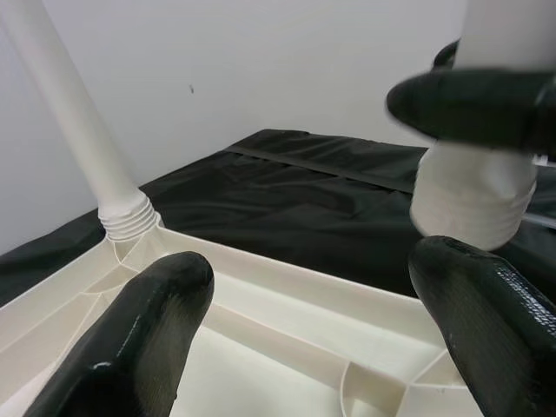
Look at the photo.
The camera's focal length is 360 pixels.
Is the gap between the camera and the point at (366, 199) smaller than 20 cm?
no
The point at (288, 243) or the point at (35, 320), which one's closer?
the point at (35, 320)
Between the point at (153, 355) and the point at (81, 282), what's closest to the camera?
the point at (153, 355)
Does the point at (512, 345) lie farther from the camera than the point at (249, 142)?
no
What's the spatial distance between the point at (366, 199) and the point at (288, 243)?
about 11.1 cm
